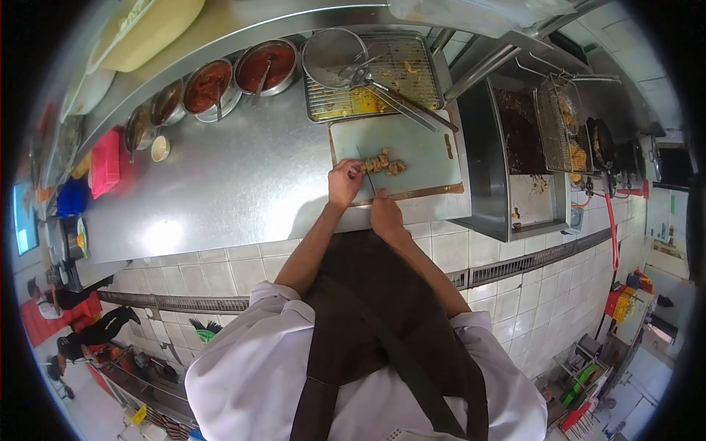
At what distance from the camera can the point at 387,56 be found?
0.539 meters

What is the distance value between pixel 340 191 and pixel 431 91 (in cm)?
42.5

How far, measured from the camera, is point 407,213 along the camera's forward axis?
64.2 centimetres

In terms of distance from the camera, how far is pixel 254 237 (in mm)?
642

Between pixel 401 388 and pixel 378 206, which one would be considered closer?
pixel 401 388

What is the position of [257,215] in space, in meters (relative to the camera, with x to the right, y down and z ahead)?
(-0.302, -0.041, 0.633)

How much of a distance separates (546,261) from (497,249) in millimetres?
722

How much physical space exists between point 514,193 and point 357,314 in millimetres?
768

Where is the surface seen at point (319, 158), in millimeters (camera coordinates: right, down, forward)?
(-108, -198, 605)

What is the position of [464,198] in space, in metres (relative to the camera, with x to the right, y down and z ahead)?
(0.327, -0.095, 0.638)

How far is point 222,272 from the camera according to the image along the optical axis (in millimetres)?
1551

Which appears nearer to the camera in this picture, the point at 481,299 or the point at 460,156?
the point at 460,156

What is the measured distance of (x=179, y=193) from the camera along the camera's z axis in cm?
60.8

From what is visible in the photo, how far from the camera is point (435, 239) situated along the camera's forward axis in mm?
1542

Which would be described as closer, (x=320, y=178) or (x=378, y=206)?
(x=378, y=206)

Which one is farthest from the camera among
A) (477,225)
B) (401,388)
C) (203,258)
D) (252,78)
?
(203,258)

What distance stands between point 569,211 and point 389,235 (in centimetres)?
83.1

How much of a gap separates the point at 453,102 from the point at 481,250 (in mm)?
1314

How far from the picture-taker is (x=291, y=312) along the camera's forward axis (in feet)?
0.751

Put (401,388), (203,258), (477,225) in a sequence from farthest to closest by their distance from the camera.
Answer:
1. (203,258)
2. (477,225)
3. (401,388)

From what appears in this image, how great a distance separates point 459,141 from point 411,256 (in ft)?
1.303

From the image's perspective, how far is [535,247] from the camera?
1.571m

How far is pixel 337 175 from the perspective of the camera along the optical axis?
53.5 cm
